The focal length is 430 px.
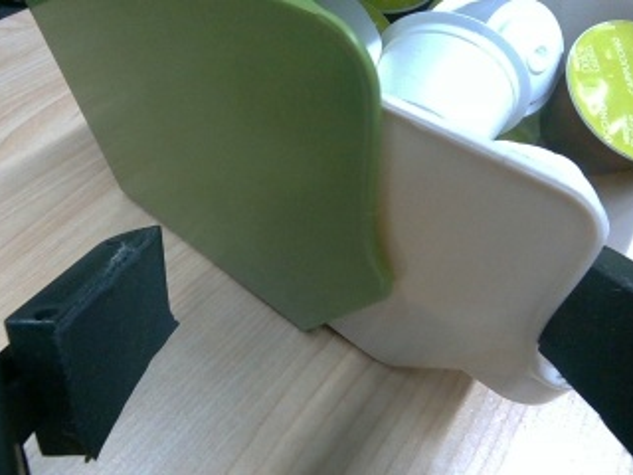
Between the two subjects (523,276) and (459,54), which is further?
(459,54)

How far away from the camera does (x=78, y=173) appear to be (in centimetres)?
22.4

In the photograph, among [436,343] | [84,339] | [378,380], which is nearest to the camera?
[84,339]

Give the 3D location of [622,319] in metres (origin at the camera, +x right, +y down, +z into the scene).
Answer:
(0.048, 0.013, 0.068)

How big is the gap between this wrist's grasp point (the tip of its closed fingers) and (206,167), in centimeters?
5.3

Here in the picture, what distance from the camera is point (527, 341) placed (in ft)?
0.285

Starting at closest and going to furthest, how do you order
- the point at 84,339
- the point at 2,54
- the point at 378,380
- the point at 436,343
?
the point at 84,339
the point at 436,343
the point at 378,380
the point at 2,54

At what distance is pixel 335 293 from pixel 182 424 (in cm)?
7.7

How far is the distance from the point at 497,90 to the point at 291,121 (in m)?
0.062

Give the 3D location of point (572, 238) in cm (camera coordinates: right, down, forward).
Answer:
(3.8, 0.0, 6.5)

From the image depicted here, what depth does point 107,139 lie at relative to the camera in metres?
0.175

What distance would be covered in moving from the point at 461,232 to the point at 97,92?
13.7cm

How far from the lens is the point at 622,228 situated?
111 millimetres

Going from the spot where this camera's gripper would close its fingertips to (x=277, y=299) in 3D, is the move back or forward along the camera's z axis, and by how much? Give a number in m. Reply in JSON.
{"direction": "forward", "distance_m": 0.053}

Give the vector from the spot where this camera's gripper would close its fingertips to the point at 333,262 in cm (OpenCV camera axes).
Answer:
(-0.2, -0.1, 0.4)

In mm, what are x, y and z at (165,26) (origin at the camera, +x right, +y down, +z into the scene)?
(-35, -49, 98)

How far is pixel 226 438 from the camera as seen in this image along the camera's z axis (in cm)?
15.0

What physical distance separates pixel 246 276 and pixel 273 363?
3.6 centimetres

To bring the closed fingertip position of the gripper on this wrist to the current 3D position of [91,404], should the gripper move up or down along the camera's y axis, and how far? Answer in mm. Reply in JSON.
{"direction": "down", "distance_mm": 20}

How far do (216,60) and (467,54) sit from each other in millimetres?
65

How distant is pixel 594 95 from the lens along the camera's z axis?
127 millimetres

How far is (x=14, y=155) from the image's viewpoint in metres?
0.232

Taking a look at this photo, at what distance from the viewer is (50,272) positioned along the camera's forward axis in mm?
188

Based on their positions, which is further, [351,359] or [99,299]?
[351,359]

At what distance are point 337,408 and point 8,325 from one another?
0.394 feet

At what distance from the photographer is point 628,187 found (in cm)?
12.5
